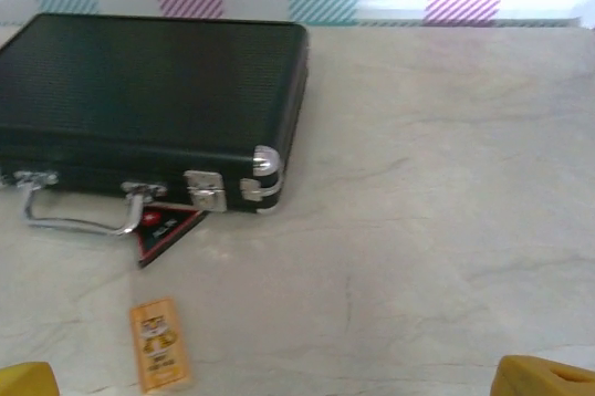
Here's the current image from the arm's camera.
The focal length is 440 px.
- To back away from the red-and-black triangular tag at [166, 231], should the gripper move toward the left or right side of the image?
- Right
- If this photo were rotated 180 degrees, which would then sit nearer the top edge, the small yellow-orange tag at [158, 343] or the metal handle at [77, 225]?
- The small yellow-orange tag
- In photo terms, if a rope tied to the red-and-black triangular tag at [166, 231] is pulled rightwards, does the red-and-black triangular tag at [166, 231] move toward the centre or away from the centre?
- Toward the centre
